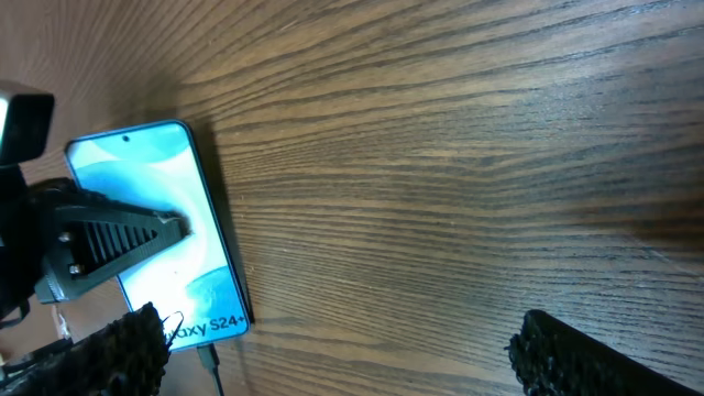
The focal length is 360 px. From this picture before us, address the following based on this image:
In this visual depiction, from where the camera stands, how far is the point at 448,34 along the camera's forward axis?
0.13 m

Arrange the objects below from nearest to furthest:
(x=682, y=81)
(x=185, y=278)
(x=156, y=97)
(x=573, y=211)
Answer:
(x=682, y=81) < (x=573, y=211) < (x=185, y=278) < (x=156, y=97)

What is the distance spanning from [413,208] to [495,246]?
3.6 cm

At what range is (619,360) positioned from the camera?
67 mm

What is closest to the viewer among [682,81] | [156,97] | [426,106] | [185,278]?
[682,81]

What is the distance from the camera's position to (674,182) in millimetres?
98

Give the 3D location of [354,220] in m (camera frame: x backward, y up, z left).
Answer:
(-0.176, -0.012, -0.003)

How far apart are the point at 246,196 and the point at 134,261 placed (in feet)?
0.27

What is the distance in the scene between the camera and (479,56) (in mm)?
121

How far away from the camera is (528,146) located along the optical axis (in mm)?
119

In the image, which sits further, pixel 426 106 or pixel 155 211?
pixel 155 211

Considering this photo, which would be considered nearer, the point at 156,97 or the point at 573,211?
the point at 573,211

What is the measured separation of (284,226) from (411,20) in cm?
13.0

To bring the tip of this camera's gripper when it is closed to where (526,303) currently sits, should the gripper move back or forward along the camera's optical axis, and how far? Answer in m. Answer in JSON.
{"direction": "forward", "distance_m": 0.038}

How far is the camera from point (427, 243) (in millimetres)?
153

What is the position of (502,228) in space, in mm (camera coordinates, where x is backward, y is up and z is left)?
(-131, -12, -57)

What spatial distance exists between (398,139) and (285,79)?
7.1cm

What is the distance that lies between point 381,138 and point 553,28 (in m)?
0.07

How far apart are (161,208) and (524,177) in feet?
0.70

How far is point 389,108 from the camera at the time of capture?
148 millimetres

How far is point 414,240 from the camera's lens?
15.7 centimetres

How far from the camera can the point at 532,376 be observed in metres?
0.09

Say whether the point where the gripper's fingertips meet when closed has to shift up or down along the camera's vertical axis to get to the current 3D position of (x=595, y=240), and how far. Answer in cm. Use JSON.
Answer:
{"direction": "up", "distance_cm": 2.1}

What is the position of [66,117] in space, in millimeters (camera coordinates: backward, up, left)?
(-418, 94, 334)

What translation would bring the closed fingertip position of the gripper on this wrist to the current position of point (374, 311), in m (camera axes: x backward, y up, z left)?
(-0.088, -0.024, -0.013)

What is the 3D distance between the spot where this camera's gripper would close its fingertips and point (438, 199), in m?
0.07

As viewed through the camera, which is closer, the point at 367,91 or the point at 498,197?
the point at 498,197
